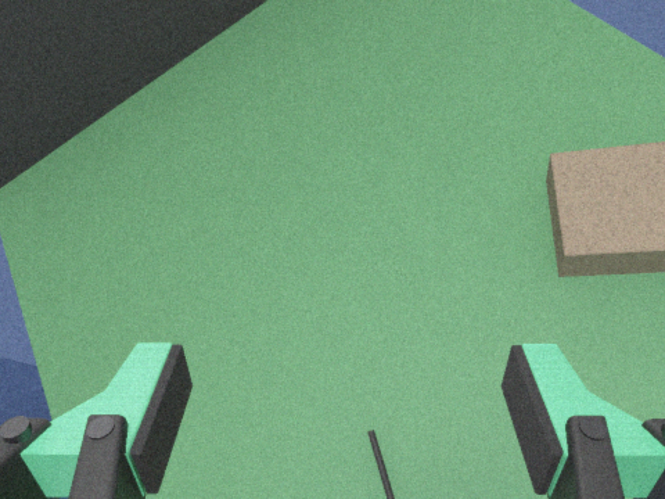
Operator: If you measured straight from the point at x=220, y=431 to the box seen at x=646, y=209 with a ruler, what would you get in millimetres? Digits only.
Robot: 361
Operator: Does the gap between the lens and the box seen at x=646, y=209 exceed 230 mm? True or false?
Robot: True
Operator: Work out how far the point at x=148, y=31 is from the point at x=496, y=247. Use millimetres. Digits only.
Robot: 458
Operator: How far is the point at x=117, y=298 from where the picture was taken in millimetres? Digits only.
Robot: 498
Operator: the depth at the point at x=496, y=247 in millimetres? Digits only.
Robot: 406
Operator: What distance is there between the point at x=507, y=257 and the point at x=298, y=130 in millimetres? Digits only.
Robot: 250
